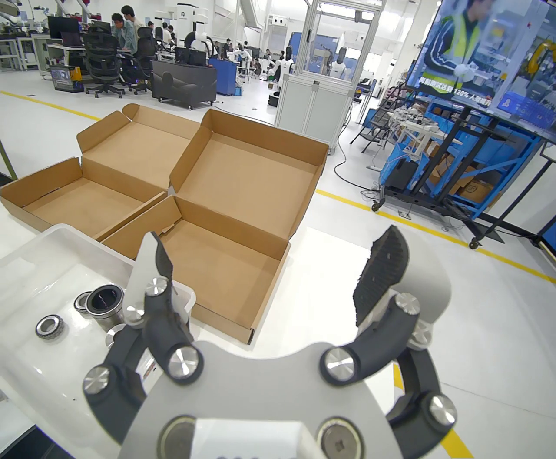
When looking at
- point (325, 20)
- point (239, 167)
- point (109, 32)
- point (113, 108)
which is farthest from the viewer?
point (109, 32)

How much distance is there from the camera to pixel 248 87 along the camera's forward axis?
4.624 m

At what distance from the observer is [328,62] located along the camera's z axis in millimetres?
2165

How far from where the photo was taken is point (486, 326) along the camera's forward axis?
1.061 meters

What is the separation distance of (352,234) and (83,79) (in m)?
4.262

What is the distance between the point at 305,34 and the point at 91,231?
255.8cm

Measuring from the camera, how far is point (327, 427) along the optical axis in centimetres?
4.6

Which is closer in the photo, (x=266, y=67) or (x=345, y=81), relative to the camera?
(x=345, y=81)

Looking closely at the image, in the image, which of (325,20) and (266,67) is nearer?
(325,20)

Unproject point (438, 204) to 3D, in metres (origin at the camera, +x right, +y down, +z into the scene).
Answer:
(1.456, -0.120, 1.753)

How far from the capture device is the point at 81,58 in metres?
2.704

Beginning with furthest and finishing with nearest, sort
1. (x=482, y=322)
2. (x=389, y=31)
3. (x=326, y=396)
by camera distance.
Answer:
1. (x=389, y=31)
2. (x=482, y=322)
3. (x=326, y=396)

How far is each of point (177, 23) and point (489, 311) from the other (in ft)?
14.319

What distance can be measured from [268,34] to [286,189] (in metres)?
5.531

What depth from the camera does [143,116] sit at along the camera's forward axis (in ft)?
2.173

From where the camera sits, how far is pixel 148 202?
479 millimetres

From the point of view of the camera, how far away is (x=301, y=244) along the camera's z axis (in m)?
0.554

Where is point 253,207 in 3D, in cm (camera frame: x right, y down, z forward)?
(-4.5, -2.7, 49.1)

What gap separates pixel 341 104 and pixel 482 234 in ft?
5.699

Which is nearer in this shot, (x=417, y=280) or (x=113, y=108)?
(x=417, y=280)

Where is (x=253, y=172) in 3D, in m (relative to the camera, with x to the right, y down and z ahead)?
(-0.046, -0.114, 0.517)

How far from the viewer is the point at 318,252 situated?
543mm

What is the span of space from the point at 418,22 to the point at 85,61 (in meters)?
5.587
